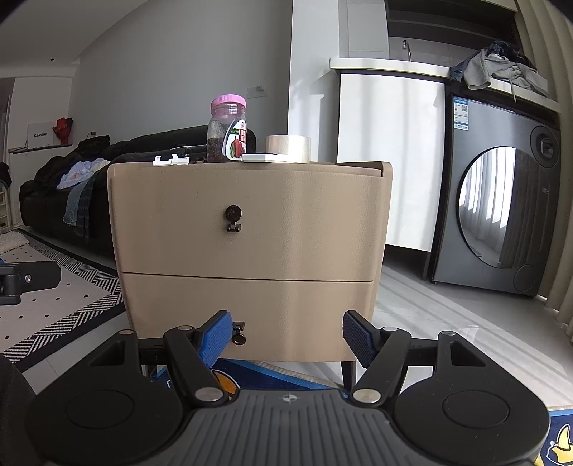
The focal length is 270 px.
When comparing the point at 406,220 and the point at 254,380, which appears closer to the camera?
the point at 254,380

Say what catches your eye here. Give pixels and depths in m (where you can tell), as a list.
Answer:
- small round pull knob (233, 215): 0.341 m
- similar dark knob (238, 335)

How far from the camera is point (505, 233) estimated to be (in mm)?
819

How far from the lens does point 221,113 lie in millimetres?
398

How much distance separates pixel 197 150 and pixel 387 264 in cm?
107.6

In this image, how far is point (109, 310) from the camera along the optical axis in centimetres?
72.6

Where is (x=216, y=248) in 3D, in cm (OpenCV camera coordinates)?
(-9.9, -0.9, 36.3)

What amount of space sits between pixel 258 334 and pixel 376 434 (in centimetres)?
38.4

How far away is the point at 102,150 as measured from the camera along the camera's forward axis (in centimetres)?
209.1

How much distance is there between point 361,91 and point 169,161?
90.7cm

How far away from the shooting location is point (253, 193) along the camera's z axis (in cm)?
34.0

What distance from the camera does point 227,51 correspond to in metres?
1.619

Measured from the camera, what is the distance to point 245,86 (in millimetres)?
1676

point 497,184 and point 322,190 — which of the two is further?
point 497,184

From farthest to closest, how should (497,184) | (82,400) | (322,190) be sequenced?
1. (497,184)
2. (322,190)
3. (82,400)

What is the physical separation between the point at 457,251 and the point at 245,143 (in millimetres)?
926

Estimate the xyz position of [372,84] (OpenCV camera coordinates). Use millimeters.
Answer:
(352, -704, 900)

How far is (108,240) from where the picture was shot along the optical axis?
38.89 inches
